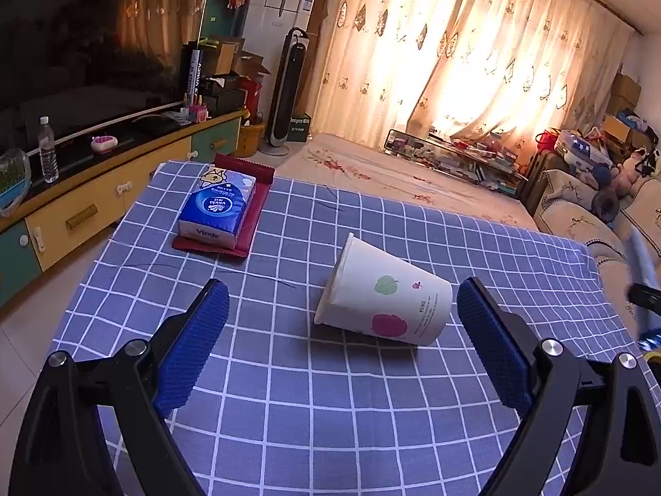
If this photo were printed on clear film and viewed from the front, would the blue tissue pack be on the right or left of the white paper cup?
Left

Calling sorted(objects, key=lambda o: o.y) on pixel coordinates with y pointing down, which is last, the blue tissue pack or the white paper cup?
The white paper cup

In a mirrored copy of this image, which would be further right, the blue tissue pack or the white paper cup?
The blue tissue pack

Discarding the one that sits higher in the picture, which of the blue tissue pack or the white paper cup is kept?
The white paper cup

